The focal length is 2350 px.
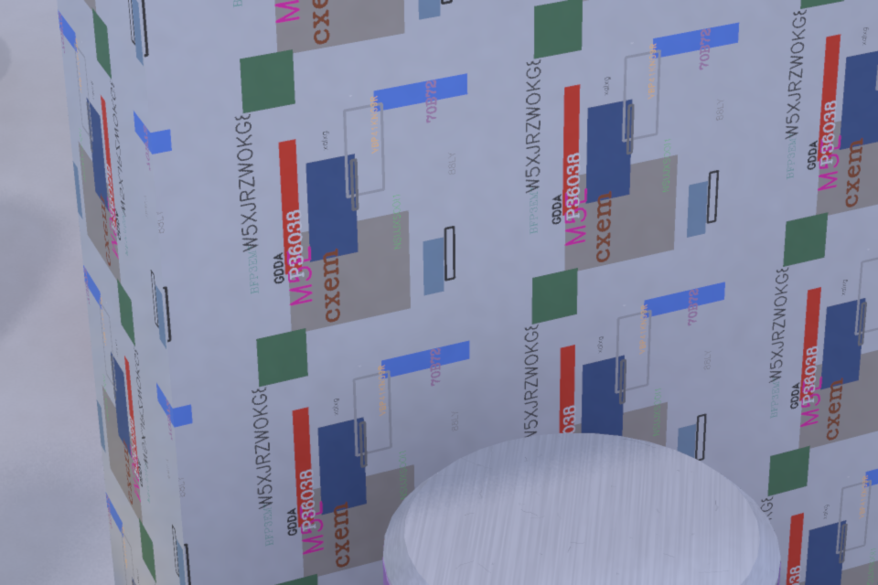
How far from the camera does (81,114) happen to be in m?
0.49

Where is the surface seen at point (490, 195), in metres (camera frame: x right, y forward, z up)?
(0.010, 0.471, 0.020)

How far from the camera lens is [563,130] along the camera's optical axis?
0.47m

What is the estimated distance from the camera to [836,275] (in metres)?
0.52

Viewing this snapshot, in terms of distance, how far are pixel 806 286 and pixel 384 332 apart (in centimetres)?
10.0

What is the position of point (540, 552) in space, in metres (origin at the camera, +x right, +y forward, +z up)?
(0.019, 0.431, -0.048)

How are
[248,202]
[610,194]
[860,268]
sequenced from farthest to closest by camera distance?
[860,268], [610,194], [248,202]

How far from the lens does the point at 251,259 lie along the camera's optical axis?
455mm

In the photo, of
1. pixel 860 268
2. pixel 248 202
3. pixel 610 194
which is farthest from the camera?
pixel 860 268

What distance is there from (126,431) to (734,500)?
5.50 inches

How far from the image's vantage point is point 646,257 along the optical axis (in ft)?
1.62

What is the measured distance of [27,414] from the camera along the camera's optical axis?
68.1 centimetres

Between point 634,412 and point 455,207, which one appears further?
point 634,412

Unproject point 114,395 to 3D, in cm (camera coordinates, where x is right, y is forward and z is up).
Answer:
(-7.1, 51.3, -2.2)

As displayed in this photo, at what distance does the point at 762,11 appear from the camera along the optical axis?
0.48m

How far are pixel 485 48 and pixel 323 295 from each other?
0.06m

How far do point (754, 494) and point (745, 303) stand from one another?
52 millimetres

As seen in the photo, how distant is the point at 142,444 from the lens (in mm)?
497

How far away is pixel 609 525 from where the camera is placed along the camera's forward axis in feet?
1.44

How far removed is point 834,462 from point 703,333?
5.7 cm

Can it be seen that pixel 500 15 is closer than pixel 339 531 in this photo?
Yes
